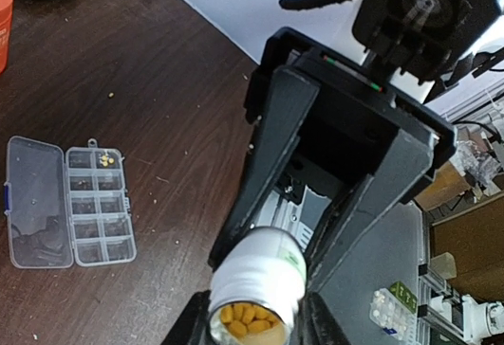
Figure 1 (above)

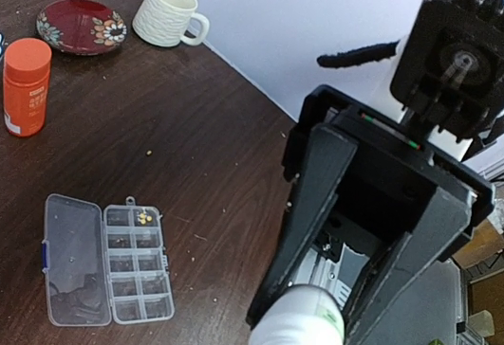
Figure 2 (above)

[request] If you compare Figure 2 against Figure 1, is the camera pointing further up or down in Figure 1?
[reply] Down
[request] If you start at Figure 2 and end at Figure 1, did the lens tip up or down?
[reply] Down
